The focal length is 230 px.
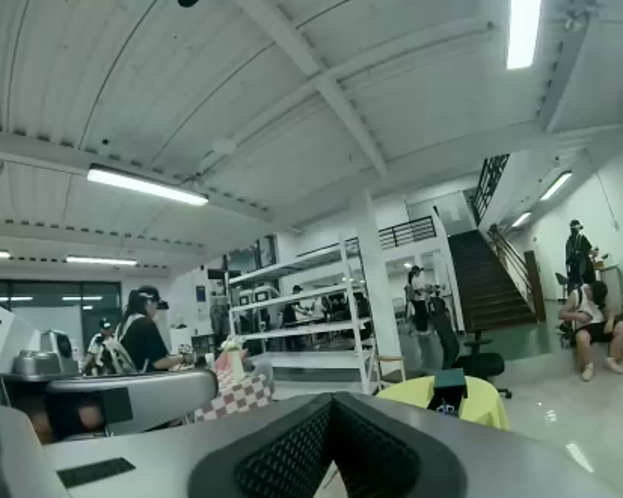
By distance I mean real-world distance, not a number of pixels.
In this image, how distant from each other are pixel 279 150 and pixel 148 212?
2.010 m

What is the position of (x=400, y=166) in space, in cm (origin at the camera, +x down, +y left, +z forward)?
(-100.5, -103.6, 255.0)

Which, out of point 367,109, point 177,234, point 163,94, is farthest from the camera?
point 177,234

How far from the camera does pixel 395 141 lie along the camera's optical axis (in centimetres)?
226.0

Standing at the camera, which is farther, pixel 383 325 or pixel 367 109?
pixel 383 325

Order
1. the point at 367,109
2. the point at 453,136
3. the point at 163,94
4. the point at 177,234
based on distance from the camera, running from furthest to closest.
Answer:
1. the point at 177,234
2. the point at 453,136
3. the point at 367,109
4. the point at 163,94

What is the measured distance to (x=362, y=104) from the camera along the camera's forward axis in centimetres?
178.9

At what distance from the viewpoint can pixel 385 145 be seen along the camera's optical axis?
233.1cm

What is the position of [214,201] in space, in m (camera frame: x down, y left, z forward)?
(-0.595, 1.186, 2.748)

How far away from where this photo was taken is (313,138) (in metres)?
2.149

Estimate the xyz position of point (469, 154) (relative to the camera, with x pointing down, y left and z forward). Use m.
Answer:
(-1.116, -1.731, 2.144)

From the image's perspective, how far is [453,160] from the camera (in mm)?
2245

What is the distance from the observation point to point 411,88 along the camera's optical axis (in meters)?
1.595

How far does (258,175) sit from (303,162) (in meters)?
0.548

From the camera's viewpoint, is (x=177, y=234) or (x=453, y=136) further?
(x=177, y=234)

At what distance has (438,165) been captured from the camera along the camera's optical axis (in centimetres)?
233.6

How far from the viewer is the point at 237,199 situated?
3.030m

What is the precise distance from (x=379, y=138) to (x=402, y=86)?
64.6 centimetres

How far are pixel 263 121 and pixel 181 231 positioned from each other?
2.570 meters

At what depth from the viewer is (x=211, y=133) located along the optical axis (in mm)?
1886

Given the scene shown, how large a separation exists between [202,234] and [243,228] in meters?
0.749

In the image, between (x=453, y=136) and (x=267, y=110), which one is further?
(x=453, y=136)

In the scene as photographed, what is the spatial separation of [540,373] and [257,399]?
9.407 ft
